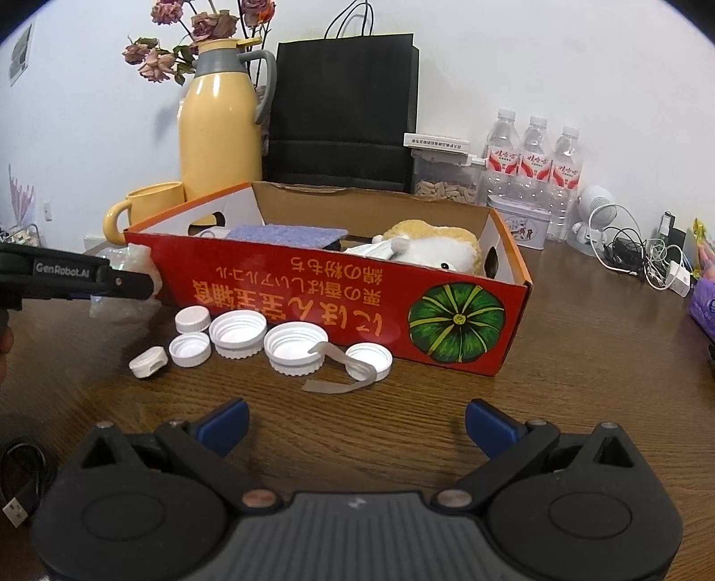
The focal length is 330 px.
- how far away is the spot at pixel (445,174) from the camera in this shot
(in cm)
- 47.2 centimetres.
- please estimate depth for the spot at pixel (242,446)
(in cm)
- 15.7 centimetres.
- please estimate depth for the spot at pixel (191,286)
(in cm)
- 24.3 centimetres.
